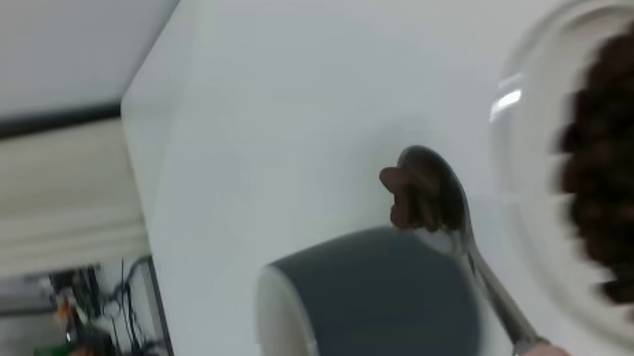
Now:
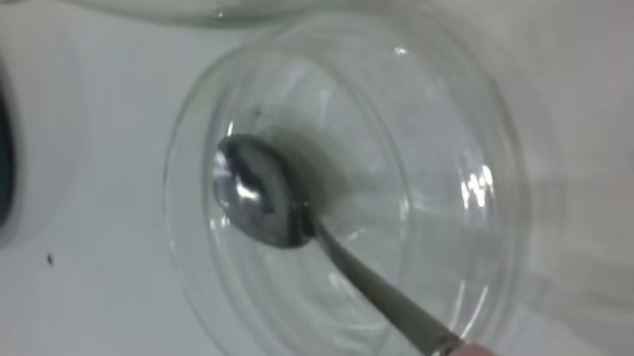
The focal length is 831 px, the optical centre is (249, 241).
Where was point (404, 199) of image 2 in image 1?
out of view
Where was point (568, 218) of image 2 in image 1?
out of view
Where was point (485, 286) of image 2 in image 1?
out of view
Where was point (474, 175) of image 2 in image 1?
out of view
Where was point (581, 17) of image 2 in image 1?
out of view
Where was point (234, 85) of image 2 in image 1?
out of view
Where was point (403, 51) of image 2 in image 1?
out of view
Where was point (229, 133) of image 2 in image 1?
out of view
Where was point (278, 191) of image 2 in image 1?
out of view
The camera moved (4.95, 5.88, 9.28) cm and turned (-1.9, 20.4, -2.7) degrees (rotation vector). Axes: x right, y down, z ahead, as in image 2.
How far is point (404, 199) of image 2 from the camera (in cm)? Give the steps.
Match in image 1: out of view, so can't triangulate
Depth by eye ≈ 17.3 cm
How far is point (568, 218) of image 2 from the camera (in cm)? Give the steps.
Match in image 1: out of view, so can't triangulate
Depth by eye ≈ 14.6 cm
